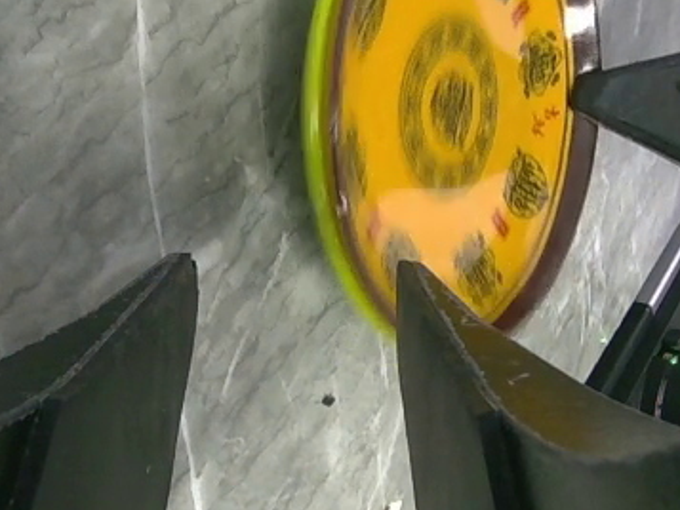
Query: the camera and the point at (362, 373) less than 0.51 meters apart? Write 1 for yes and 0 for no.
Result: 1
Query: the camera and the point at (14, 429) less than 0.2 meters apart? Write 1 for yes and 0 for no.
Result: 1
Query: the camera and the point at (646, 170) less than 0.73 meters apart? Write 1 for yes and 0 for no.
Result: 1
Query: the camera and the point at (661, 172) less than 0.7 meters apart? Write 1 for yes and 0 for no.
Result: 1
